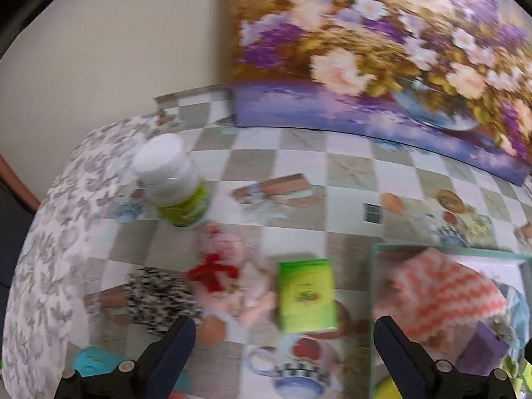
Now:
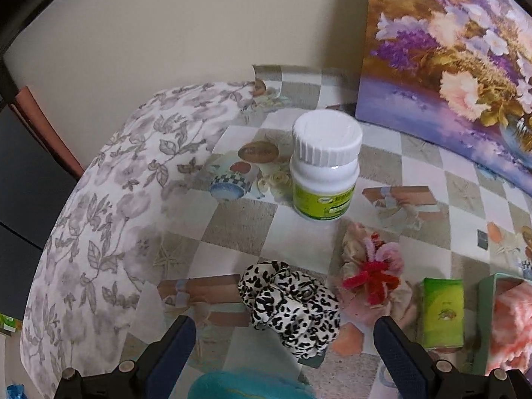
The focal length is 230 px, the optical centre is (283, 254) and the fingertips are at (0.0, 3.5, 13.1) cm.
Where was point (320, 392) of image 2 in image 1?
[194, 379]
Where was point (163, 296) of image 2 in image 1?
[86, 307]
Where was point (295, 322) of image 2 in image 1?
[152, 313]
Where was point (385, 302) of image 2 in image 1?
[229, 290]
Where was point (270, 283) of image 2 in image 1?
[139, 284]
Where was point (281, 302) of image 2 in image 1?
[140, 297]
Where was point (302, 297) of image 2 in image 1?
[161, 293]
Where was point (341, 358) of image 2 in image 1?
[208, 347]
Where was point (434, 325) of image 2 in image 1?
[289, 309]
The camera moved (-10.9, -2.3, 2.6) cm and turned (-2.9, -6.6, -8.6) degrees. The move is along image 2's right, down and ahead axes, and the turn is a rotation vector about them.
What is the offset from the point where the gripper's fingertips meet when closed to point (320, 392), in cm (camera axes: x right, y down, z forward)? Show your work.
In image 1: (194, 379)
Lens distortion: too large to triangulate
Estimated depth ≈ 17.1 cm
Right of the camera ≈ 3.2 cm
Down from the camera ≈ 11.8 cm
From the fingertips = (right, down, depth) − fingertips = (3.2, 11.8, 17.1) − (0.0, 3.5, 13.1) = (3.2, 8.3, 4.0) cm
Would the fingertips close on that exact spot? no
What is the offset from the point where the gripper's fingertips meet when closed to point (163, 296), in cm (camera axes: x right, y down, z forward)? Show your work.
In image 1: (86, 307)
Lens distortion: too large to triangulate
Estimated depth ≈ 21.2 cm
Right of the camera ≈ -12.3 cm
Down from the camera ≈ 4.3 cm
From the fingertips = (right, down, depth) − fingertips = (-12.3, 4.3, 21.2) − (0.0, 3.5, 13.1) = (-12.3, 0.8, 8.1) cm
Would the fingertips close on that exact spot? no
